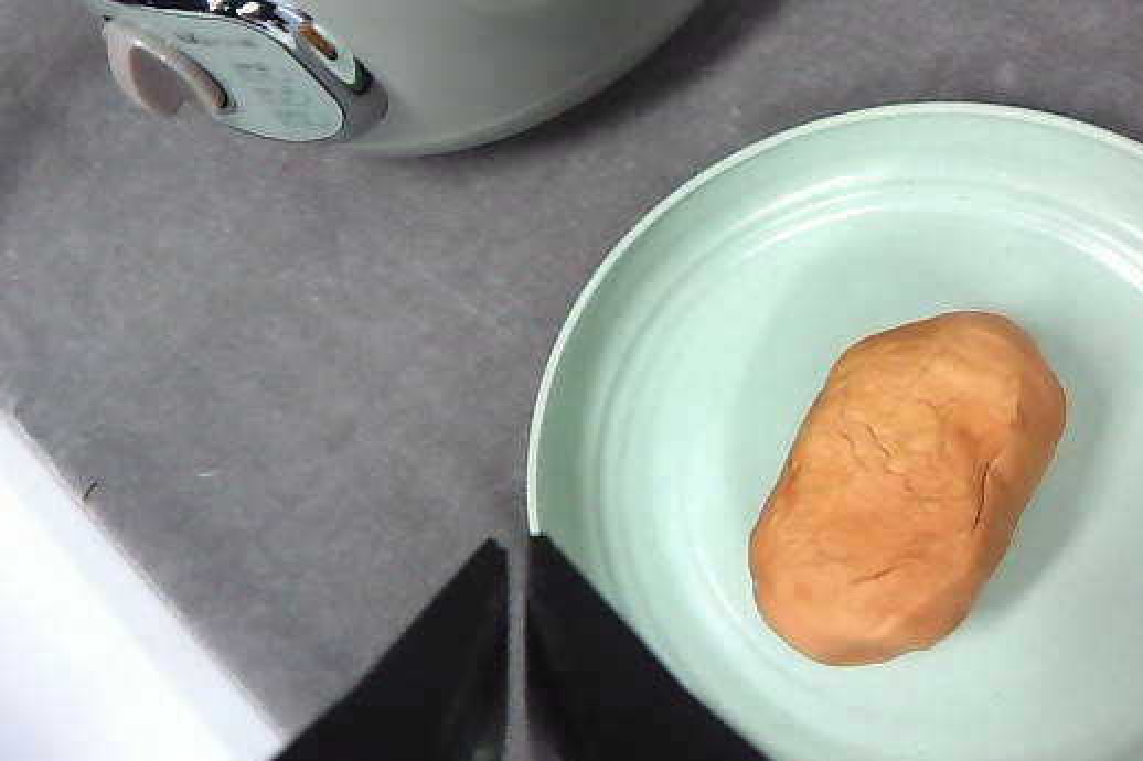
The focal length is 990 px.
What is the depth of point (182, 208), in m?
0.396
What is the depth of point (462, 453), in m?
0.323
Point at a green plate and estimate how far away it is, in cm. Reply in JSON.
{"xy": [1047, 726], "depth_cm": 24.2}
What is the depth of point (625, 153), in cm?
33.3
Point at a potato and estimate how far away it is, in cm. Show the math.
Position in the image: (927, 435)
Edge pixels: (818, 657), (990, 314)
Apparent size = √((990 − 818)² + (657 − 314)²) = 384 px
True size ≈ 8.9 cm
Depth = focal length × true size / apparent size = 990 × 8.9 / 384 = 22.9 cm
